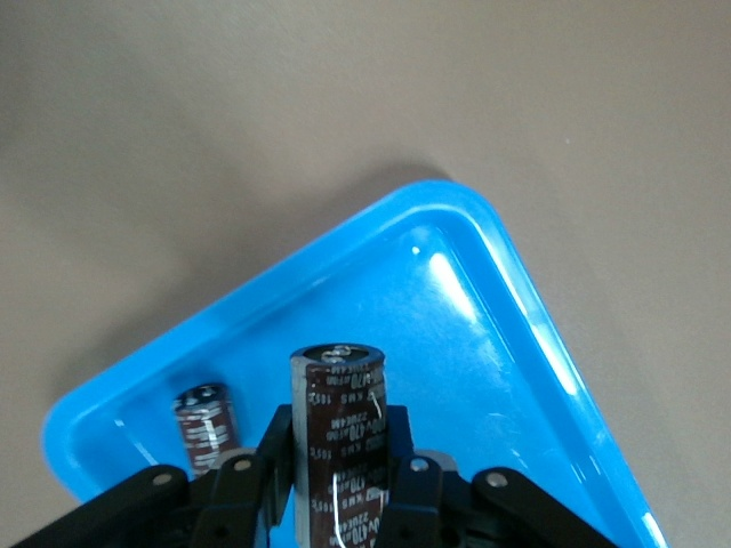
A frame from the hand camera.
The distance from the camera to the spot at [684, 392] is 27 cm.
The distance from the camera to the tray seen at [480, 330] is 25 cm.
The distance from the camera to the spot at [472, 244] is 22 cm.
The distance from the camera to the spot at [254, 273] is 24 cm.
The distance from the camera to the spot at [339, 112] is 22 cm.
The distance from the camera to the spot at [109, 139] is 22 cm.
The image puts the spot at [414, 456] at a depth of 12 cm.
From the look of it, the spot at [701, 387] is 27 cm from the camera.
